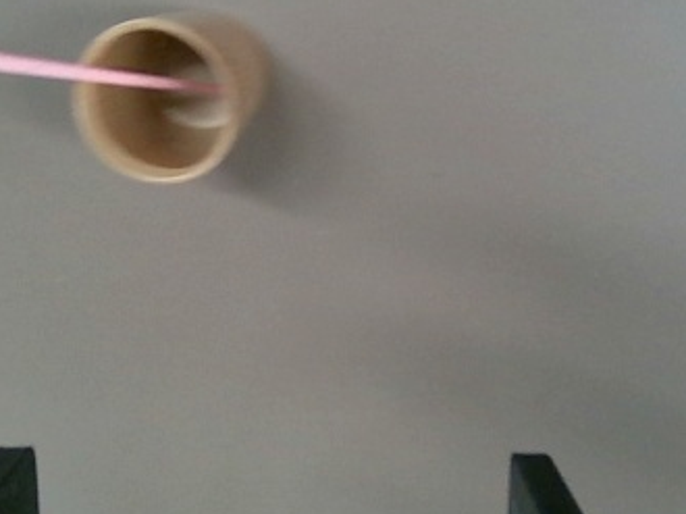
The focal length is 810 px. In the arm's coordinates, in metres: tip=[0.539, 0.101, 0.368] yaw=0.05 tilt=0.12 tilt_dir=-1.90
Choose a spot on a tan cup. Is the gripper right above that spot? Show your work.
Tan cup: at (154, 134)
Where the gripper would land: (336, 142)
Error right in the image ≈ -0.103 m
Error up in the image ≈ 0.015 m
Image right, in the arm's axes = (cos(yaw), sin(yaw)) = (cos(0.05), sin(0.05)) = (0.999, 0.050)
Image up, in the arm's axes = (-sin(yaw), cos(yaw)) = (-0.050, 0.999)
Move = error right × image right + error up × image up = -0.103 × (0.999, 0.050) + 0.015 × (-0.050, 0.999) = (-0.104, 0.010) m
Goal = tip + move = (0.539, 0.101) + (-0.104, 0.010) = (0.435, 0.111) m
Distance to move = √((-0.104)² + 0.010²) = 0.104 m
Lined up (within 0.02 m)? 0.104 ≥ 0.02, so no
